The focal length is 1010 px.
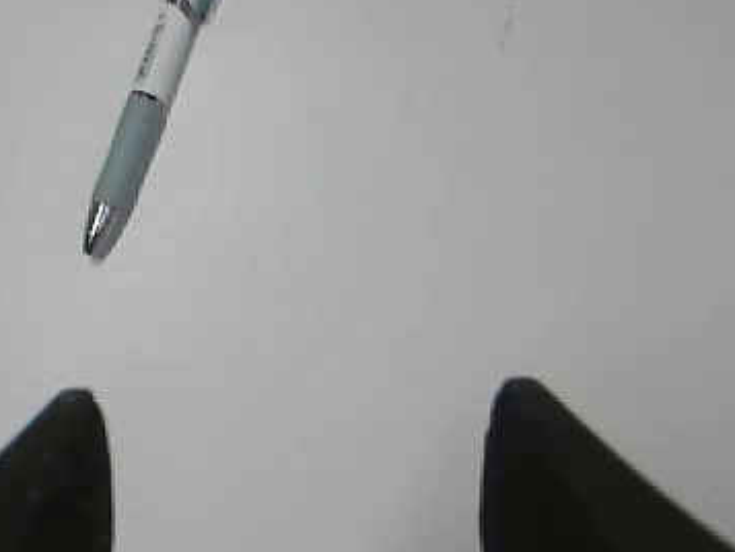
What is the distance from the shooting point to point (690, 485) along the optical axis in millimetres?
304

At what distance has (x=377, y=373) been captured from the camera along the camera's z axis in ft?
1.01

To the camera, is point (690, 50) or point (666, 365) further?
point (690, 50)

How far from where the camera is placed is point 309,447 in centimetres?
30.0

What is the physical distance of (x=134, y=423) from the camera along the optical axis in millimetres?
299

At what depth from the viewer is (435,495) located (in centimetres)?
29.9

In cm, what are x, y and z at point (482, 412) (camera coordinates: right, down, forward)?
(3.4, 4.1, 30.5)

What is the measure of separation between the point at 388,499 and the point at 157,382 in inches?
3.03

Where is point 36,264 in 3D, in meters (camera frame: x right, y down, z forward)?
(-0.103, -0.003, 0.309)

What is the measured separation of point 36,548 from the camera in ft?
0.30

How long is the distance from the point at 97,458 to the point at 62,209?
217 millimetres

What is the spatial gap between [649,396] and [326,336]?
3.87 inches

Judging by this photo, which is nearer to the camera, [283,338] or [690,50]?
[283,338]

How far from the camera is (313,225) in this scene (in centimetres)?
31.7

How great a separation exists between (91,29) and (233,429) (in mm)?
140

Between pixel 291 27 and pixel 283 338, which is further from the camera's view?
pixel 291 27

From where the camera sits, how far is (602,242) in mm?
321

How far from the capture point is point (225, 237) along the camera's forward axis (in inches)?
12.38

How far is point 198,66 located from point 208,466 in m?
0.13

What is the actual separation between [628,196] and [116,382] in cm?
17.0

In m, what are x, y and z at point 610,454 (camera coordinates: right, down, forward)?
(0.024, 0.018, 0.102)
